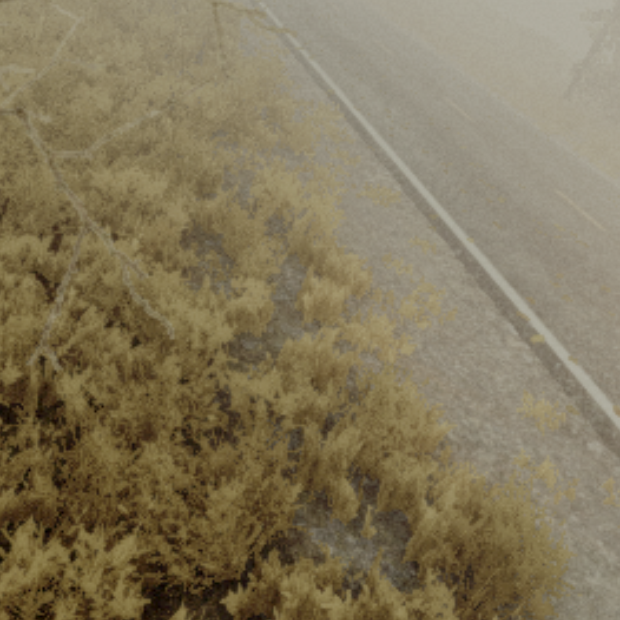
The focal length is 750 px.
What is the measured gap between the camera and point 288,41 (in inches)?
665

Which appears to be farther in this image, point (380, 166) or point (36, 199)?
point (380, 166)

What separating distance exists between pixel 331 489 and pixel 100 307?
2.27 meters

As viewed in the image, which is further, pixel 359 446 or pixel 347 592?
pixel 359 446

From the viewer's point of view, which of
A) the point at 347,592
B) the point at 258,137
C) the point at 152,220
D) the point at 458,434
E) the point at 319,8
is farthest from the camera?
the point at 319,8

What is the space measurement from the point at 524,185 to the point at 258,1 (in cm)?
1080

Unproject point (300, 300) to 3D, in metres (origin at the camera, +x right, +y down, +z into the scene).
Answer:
(-0.07, -0.14, 6.92)

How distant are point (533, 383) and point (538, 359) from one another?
19.3 inches

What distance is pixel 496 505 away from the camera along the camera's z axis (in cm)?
485

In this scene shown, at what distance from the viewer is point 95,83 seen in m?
9.28

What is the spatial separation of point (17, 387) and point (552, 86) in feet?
100

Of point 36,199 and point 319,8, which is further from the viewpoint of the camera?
point 319,8

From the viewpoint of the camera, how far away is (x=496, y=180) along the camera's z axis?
12581 millimetres

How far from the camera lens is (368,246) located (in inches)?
345

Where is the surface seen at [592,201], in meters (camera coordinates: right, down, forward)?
(5.40, -2.10, 13.96)

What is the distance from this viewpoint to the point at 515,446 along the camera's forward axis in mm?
6459

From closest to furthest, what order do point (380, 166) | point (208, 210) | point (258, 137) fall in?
point (208, 210) → point (258, 137) → point (380, 166)

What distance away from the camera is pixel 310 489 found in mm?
5186

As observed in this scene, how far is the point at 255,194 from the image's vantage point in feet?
26.1

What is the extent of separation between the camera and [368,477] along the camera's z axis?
5.47 m

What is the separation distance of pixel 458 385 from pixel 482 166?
23.1 ft

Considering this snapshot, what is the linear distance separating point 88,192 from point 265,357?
2357mm

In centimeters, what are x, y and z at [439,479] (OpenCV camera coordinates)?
(93, 113, 566)
